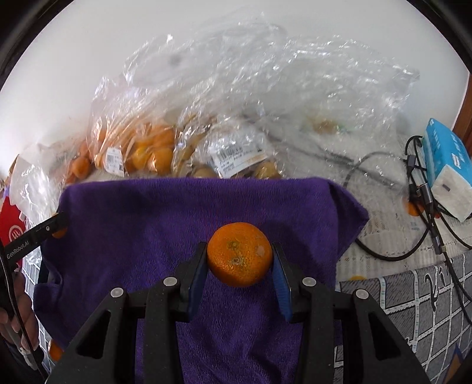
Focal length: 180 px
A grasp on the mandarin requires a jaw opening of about 3.7 cm.
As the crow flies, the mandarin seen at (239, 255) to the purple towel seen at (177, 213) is 8.8 cm.
